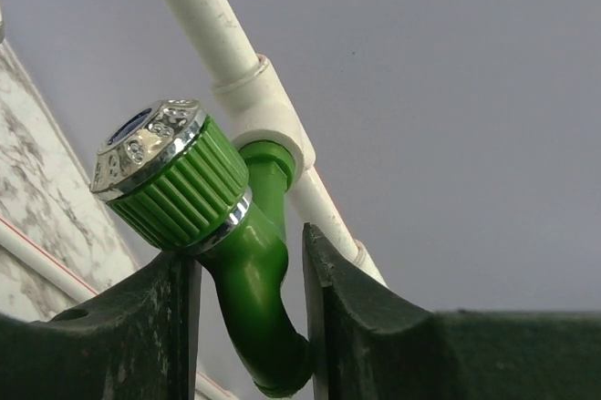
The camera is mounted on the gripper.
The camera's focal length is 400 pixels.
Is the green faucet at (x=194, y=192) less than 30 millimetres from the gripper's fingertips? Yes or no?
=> No.
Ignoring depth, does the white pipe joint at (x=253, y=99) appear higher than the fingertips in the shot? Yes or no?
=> Yes.
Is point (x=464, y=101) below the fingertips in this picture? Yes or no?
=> No.
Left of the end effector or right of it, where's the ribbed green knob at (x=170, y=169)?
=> Left.
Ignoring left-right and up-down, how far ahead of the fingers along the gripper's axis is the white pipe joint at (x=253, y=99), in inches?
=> 2.6 inches.
